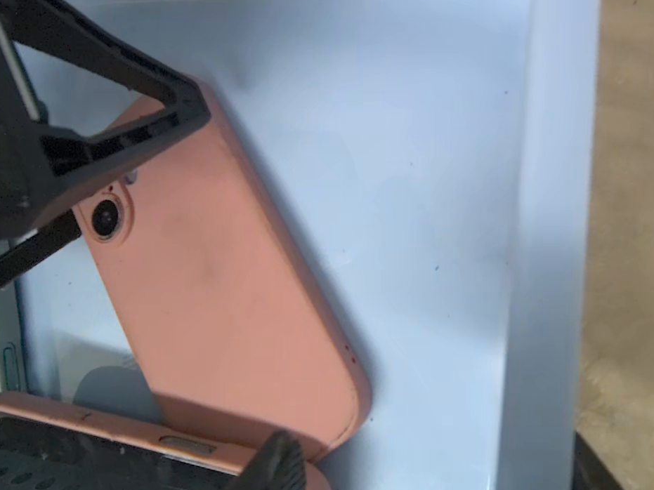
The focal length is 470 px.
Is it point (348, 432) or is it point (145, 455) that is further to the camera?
point (145, 455)

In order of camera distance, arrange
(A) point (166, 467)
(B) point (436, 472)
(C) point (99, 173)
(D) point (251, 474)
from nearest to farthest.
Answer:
(D) point (251, 474) → (C) point (99, 173) → (B) point (436, 472) → (A) point (166, 467)

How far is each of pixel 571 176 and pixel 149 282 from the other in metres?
0.17

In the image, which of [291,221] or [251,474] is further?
[291,221]

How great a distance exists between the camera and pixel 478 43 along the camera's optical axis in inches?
6.12

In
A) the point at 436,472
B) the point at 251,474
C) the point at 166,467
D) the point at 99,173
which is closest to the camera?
the point at 251,474

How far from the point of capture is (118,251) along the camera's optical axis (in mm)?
209

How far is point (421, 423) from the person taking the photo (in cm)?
16.5

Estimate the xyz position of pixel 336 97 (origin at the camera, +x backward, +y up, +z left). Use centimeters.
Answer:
(-18.0, 5.3, -0.4)

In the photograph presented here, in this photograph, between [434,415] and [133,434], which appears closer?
[434,415]

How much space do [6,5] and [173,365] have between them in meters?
0.12

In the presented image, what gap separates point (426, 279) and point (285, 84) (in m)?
0.09

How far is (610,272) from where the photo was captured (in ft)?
0.45

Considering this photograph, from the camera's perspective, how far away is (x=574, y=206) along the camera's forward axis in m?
0.07

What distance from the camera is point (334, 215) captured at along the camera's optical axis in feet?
0.59

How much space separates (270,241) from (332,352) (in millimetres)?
43

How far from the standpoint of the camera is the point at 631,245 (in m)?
0.14

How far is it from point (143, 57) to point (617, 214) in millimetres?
160

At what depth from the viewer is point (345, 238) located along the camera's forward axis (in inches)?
6.97

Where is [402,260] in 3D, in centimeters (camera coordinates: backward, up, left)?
(-16.8, -0.5, -2.8)

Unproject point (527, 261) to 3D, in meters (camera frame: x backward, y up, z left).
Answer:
(-0.070, -0.003, -0.031)

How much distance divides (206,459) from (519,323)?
0.459ft

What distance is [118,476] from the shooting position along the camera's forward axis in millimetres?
194
